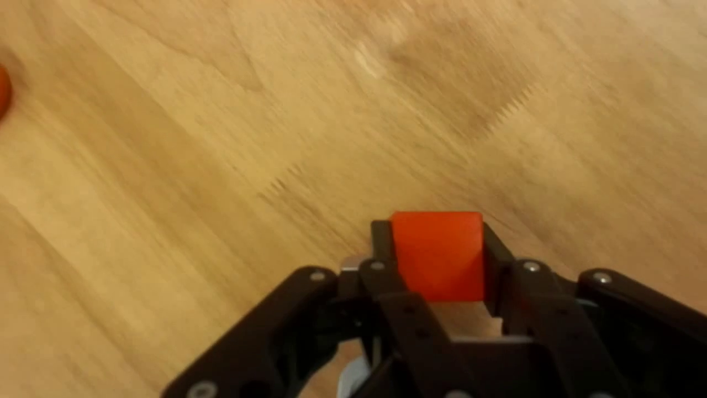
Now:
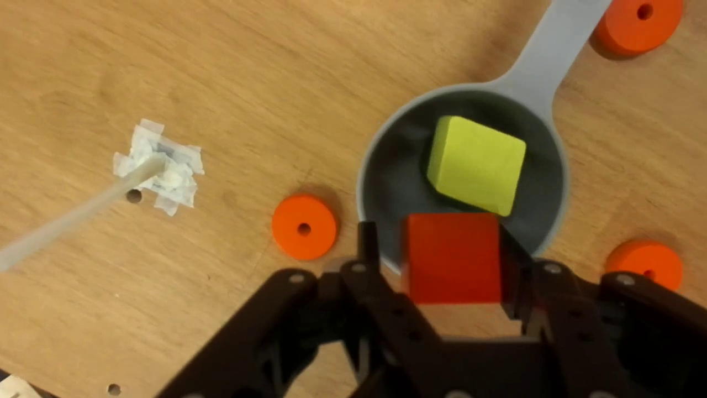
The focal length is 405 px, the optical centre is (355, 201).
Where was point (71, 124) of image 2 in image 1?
out of view
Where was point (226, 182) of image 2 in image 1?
out of view
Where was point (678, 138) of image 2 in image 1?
out of view
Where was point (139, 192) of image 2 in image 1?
out of view
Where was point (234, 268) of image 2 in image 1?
out of view
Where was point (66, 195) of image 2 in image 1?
out of view
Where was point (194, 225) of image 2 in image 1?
out of view
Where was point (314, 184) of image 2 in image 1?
out of view
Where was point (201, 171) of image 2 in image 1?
out of view
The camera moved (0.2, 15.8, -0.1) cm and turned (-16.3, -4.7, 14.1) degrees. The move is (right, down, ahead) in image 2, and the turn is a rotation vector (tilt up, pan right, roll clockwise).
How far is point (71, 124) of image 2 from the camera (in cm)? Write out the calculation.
Same point in image 1: out of view, so can't triangulate
Estimated depth ≈ 22.3 cm
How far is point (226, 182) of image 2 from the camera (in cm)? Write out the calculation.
Same point in image 1: out of view, so can't triangulate
Estimated depth ≈ 22.8 cm
